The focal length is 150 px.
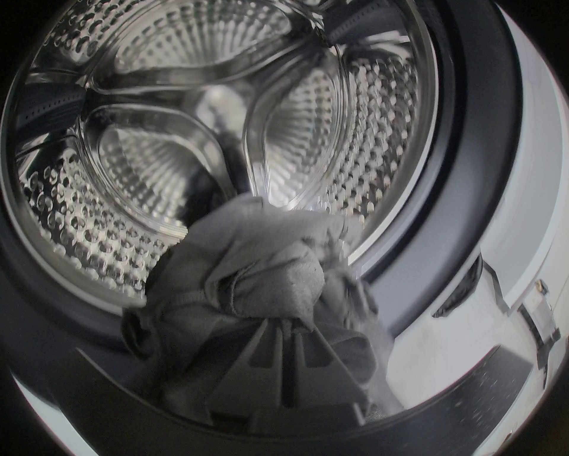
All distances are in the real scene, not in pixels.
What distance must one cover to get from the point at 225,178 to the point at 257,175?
0.183ft

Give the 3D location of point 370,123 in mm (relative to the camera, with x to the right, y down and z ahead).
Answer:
(146, -176, 207)

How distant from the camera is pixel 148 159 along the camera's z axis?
0.621 ft

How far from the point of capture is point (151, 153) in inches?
7.33

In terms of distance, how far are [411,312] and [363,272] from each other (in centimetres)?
5.4

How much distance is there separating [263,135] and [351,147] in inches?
6.52

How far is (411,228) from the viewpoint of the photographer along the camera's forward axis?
110mm

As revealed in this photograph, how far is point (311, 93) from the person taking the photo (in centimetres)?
21.6

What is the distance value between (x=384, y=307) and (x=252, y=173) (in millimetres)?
257

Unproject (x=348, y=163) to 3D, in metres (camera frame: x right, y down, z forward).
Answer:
(0.123, -0.122, 0.266)

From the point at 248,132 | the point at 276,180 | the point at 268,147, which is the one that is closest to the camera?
the point at 248,132

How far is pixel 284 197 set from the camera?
0.325m

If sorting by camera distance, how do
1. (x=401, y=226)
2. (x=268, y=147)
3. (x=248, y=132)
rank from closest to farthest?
(x=401, y=226)
(x=248, y=132)
(x=268, y=147)

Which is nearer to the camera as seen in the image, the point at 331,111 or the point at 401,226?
the point at 401,226

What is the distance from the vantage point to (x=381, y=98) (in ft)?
0.557

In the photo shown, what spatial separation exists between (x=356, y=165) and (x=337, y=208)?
0.087m

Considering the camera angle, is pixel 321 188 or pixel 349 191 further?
pixel 321 188

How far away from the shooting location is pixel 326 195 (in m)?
0.303

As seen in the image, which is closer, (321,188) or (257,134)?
(257,134)

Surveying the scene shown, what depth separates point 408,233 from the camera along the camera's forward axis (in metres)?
0.111

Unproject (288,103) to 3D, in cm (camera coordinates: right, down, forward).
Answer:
(0.8, -20.6, 21.2)

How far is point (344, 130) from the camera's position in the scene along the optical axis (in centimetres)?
26.0

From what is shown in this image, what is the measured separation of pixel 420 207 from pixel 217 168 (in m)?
0.273
